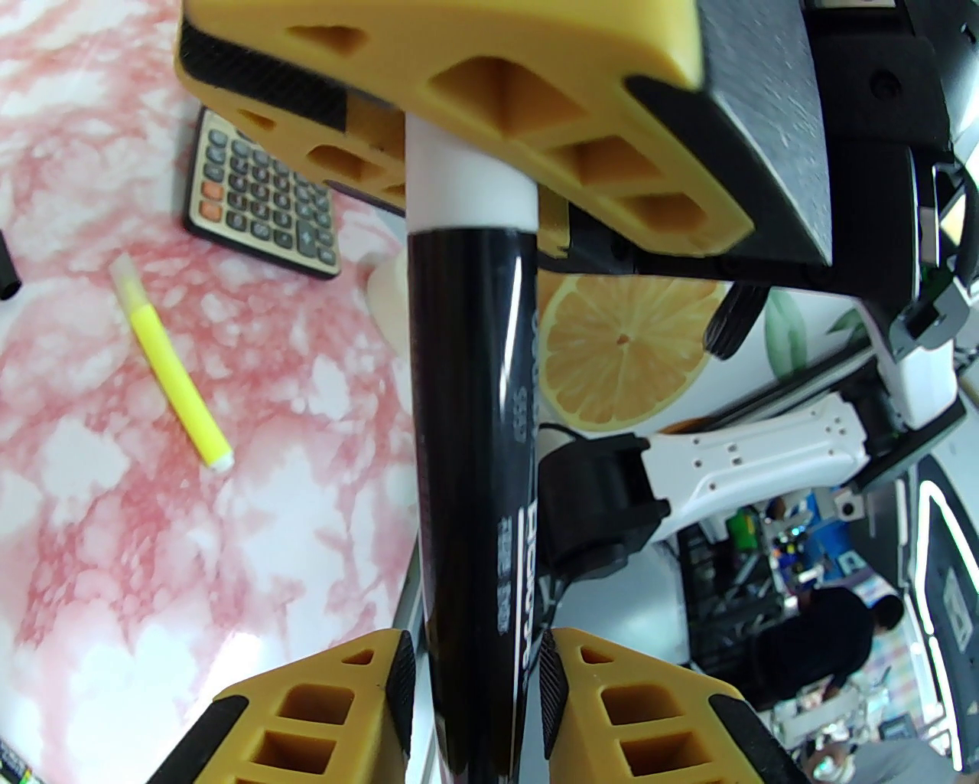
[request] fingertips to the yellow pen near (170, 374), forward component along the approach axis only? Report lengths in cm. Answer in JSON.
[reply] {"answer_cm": 15.5}
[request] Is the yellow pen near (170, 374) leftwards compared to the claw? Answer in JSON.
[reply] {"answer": true}
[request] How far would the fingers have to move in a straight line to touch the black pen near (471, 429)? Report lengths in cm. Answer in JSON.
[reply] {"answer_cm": 5.4}
